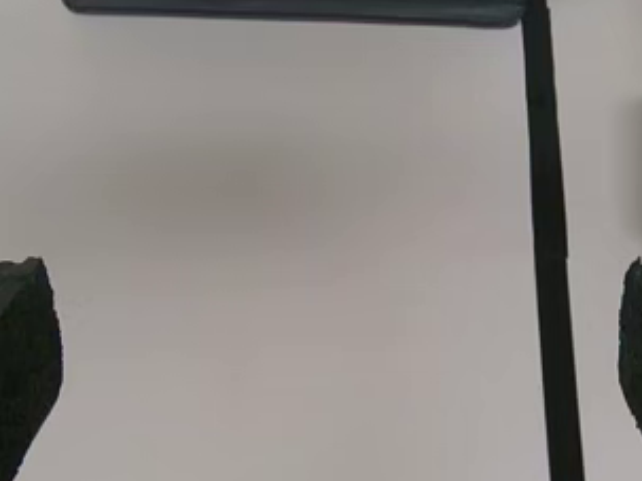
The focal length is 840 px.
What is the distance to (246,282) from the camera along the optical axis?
46.2 cm

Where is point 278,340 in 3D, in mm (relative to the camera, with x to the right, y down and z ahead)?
(-22, 53, 448)

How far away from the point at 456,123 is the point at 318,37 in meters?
0.10

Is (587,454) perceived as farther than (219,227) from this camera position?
No

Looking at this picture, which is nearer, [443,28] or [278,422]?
[278,422]

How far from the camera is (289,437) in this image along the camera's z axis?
426 mm

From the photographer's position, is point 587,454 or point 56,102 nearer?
point 587,454

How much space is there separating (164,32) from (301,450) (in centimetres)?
27.4

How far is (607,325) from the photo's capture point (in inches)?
17.46

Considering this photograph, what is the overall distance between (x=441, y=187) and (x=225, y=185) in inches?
4.91

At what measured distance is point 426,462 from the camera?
41.8cm

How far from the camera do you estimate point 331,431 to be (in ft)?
1.40

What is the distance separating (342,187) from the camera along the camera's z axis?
483 mm

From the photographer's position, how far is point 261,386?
438 millimetres

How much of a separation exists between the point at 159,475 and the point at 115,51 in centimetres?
26.0

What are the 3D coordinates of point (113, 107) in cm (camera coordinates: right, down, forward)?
(-12.3, -8.0, 51.1)

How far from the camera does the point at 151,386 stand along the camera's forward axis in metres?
0.44

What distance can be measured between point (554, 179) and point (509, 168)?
2.7cm

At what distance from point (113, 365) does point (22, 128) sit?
0.525 ft

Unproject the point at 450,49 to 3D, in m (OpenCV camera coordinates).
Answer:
(0.082, -0.121, 0.520)

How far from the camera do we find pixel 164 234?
0.48m
